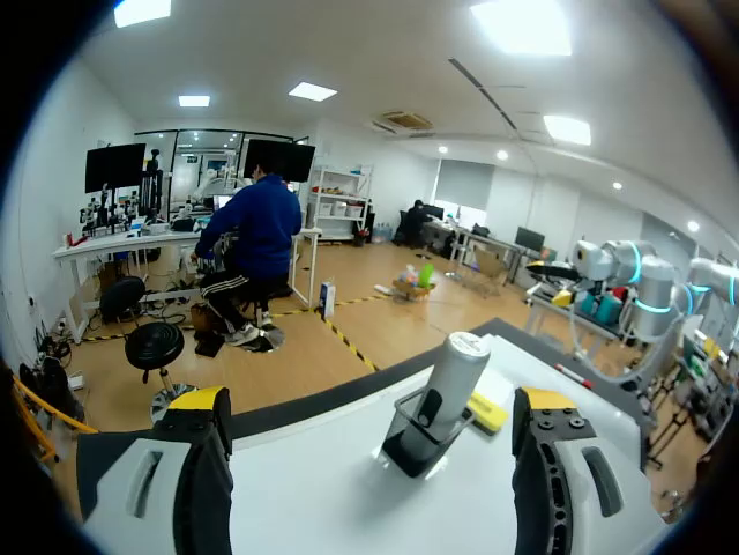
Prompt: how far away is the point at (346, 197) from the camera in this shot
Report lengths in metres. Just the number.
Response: 4.65

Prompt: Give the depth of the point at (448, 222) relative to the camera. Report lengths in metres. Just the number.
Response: 5.42

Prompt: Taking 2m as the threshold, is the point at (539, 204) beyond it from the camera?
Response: yes

